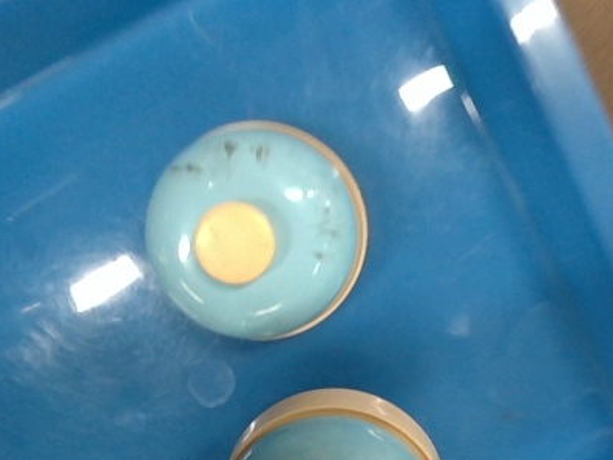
Please compute the straight-line distance between the tray floor near [493, 318] and point [511, 59]. In meters, please.
0.079 m.
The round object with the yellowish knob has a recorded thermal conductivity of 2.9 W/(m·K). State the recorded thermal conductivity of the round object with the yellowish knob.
2.9 W/(m·K)
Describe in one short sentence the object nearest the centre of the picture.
It is a round, glossy light turquoise object, like a lid, with a tan rim and a flat yellowish knob on top.
the depth at point [40, 412]? In meters, please.
0.201 m.
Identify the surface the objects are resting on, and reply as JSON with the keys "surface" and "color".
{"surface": "smooth, shiny tray or bin", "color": "blue"}
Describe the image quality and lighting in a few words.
Slightly blurry, with bright glare reflections.
